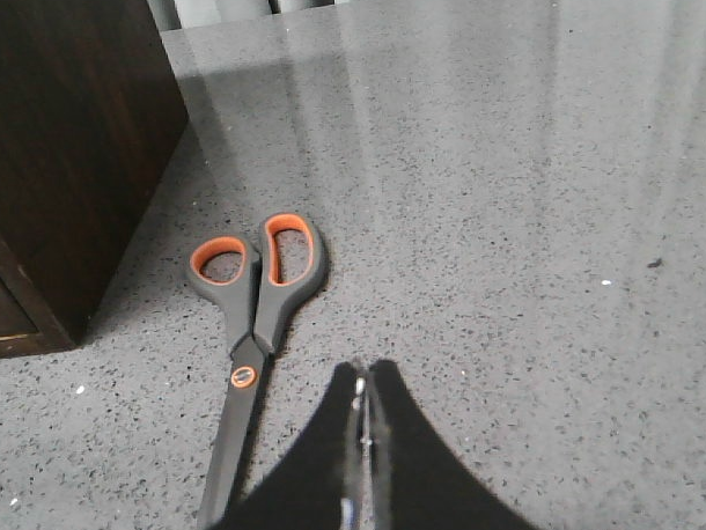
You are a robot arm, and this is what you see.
How far away from the viewer does the spot at pixel column 163, row 95 sit?
Answer: Depth: 17.0 inches.
i need the depth for the spot at pixel column 453, row 470
Answer: Approximately 3.0 inches.
By what amount is the spot at pixel column 581, row 74 deeper than the spot at pixel column 255, row 237?
Answer: The spot at pixel column 581, row 74 sits 3.8 inches further back.
Tell me whether the spot at pixel column 303, row 211 is closer to the camera than the spot at pixel column 321, row 515. Yes or no?
Answer: no
What's the distance to the spot at pixel column 345, row 63 from the camera position?
Answer: Roughly 21.0 inches.
